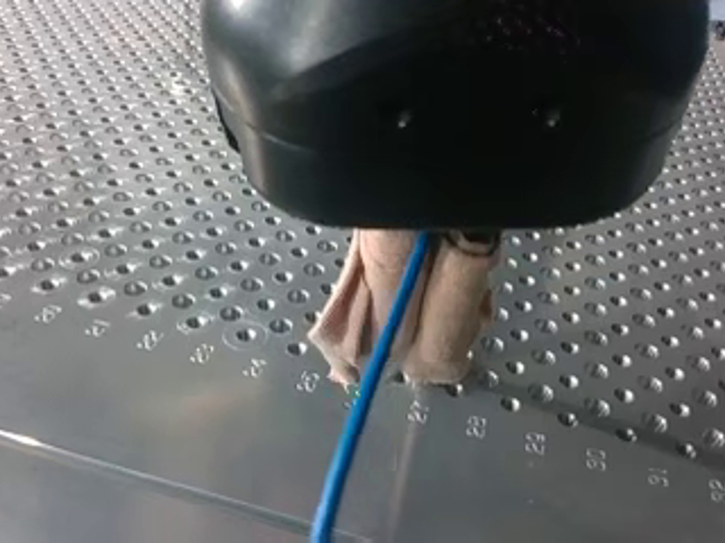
Operator: What's the range from the camera to the perforated metal bench @ column 60, row 204 (cm)?
Robot: 32.1 cm
Operator: Which is the far one, the surface at column 404, row 476 or the surface at column 687, row 351?
Robot: The surface at column 687, row 351
Operator: quick q: the surface at column 66, row 23 farther from cam than the surface at column 599, row 351?
Robot: Yes
Operator: Report the depth value at the surface at column 418, row 476. Use cm.
Robot: 21.3 cm
Operator: Ranking the surface at column 302, row 234 and the surface at column 69, row 335 by distance from the camera, which comes out farther?
Robot: The surface at column 302, row 234
Operator: distance the perforated metal bench @ column 60, row 204 and the surface at column 418, row 476
Use cm.
Robot: 21.2 cm
